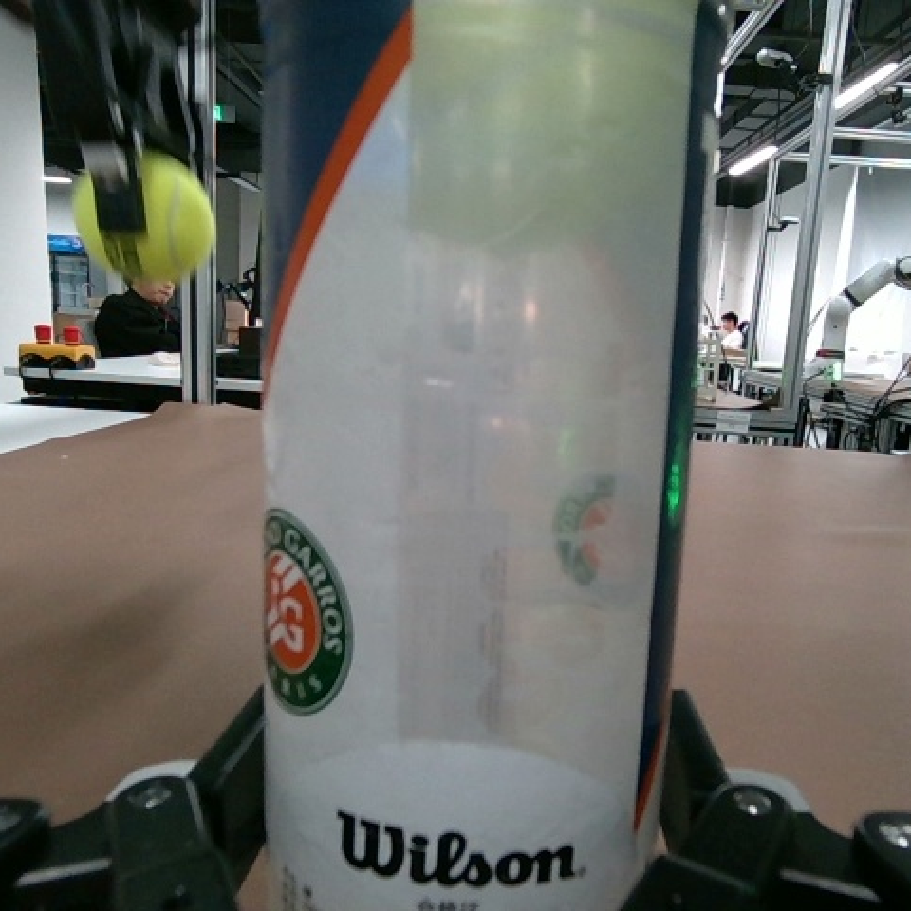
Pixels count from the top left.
Going 10 cm along the direction the fingers point: short of the yellow tennis ball @ 183,198 still? Yes or no?
Yes.
The can @ 486,166 within 20 cm of the fingers' ends? Yes or no?
Yes.
Which way is the yellow tennis ball @ 183,198 from the gripper, left or right?
left
For the gripper to line up with the yellow tennis ball @ 183,198, what vertical move in the gripper frame is needed? [cm] A rough figure will do.
up 16
